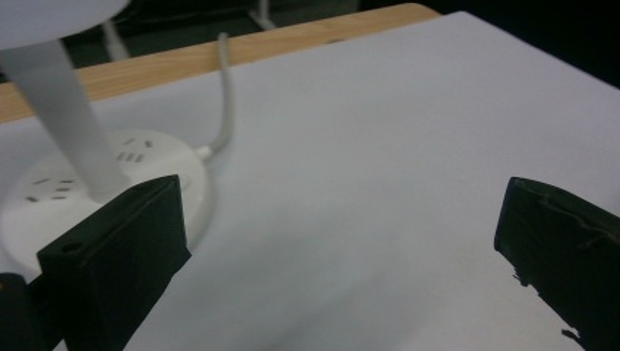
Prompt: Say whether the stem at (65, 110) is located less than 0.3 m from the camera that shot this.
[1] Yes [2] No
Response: [1]

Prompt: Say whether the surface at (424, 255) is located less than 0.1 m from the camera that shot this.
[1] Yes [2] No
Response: [2]

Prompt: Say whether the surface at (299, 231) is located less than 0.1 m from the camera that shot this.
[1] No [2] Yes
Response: [1]

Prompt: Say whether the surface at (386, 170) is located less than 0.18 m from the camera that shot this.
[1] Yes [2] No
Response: [2]

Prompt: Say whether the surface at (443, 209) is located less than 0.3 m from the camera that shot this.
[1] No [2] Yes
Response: [2]

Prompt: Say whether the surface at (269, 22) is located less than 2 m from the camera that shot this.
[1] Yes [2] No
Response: [1]

